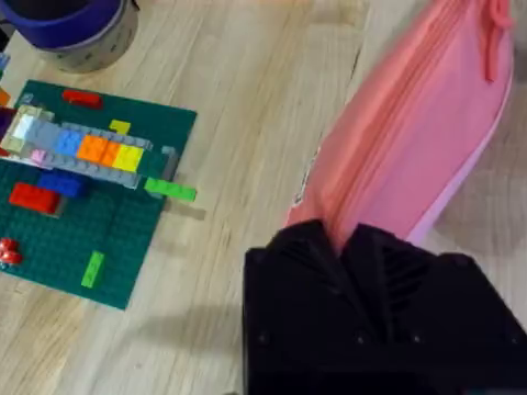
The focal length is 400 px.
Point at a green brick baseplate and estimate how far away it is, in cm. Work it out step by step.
Location: (159, 187)
Edge pixels: (145, 183), (196, 195)
Span in pixels = √((196 - 145)² + (195 - 183)²) = 52 px
True span ≈ 3.3 cm
Distance = focal length · true span / span in pixels = 400 · 3.3 / 52 = 25.4 cm
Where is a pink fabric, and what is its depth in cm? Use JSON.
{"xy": [389, 124], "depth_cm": 19.5}
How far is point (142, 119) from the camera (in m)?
0.322
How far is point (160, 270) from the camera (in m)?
0.281
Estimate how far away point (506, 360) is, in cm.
9.6
